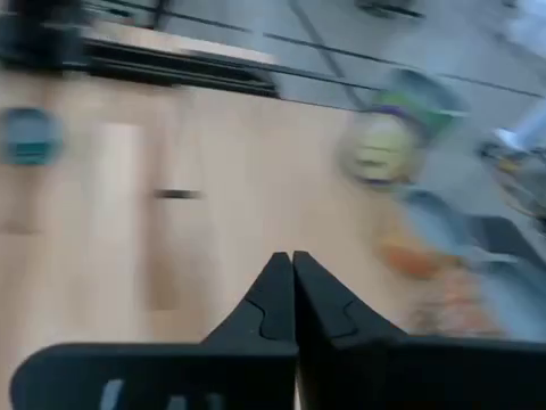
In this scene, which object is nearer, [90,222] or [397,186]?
[90,222]

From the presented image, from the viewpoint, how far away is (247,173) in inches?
19.69

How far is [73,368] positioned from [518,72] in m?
3.829

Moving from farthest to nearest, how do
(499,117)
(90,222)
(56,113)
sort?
(499,117) → (56,113) → (90,222)

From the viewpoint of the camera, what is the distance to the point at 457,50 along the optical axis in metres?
3.196

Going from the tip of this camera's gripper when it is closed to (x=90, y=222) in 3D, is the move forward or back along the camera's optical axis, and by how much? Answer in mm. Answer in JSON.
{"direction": "forward", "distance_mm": 263}

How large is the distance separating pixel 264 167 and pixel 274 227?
10.3cm

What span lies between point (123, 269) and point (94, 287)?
31 mm

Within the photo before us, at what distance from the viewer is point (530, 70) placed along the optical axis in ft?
10.383

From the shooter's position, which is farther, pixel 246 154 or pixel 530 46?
pixel 530 46

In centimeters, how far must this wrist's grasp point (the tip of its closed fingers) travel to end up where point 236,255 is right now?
30.4

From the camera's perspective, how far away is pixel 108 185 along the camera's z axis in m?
0.411

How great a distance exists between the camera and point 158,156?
46.6 centimetres

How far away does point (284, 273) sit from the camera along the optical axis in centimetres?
8.9

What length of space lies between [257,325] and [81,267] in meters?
0.328

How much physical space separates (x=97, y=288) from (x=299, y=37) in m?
2.815

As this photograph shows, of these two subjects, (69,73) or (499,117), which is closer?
(69,73)

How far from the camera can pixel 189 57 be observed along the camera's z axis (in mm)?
629

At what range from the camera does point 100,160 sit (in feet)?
1.414

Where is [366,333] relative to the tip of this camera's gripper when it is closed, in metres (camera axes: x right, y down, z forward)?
(0.012, 0.002, -0.046)

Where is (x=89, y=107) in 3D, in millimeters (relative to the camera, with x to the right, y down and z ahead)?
(-245, -129, 483)

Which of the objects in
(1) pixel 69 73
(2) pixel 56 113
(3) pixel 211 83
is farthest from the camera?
(3) pixel 211 83

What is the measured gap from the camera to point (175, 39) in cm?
68.0

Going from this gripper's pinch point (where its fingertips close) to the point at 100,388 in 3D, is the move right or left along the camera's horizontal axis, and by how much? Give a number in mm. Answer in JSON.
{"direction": "left", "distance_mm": 21}

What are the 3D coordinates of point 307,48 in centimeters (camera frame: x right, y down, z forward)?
(24.2, -111.7, 269.3)

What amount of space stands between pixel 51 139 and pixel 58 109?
0.091m

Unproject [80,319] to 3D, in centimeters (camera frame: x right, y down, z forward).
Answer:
(-16.5, 9.8, 30.8)
